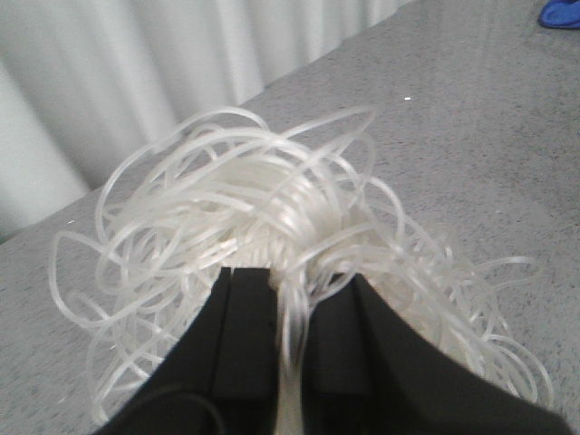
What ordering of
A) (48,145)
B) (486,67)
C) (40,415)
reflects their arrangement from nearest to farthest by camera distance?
(40,415)
(48,145)
(486,67)

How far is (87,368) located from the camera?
0.369m

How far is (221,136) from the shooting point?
0.605 feet

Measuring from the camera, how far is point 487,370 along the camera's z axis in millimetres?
322

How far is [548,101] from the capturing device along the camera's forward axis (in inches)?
20.86

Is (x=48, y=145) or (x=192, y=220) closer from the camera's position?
(x=192, y=220)

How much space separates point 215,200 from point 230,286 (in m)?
0.036

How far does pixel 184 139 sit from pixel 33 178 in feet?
0.577

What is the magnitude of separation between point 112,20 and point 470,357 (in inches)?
17.11

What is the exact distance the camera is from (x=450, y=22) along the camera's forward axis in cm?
68.7

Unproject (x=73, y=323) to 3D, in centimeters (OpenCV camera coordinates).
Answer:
(-19.5, 11.4, 40.3)

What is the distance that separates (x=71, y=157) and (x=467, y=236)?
16.66 inches

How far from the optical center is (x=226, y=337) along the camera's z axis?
85 mm

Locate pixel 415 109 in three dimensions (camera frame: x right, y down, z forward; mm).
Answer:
(154, -109, 552)

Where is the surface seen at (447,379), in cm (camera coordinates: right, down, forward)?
(2.5, 2.9, 7.2)

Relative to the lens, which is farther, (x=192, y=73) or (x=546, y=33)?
(x=546, y=33)

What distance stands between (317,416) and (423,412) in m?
0.026

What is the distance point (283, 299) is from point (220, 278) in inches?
0.62

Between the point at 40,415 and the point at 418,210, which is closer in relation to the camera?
the point at 40,415

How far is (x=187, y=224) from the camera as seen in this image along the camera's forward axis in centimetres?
14.1

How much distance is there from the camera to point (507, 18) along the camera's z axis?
2.208ft

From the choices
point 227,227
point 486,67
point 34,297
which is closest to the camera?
point 227,227

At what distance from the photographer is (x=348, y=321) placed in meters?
0.096
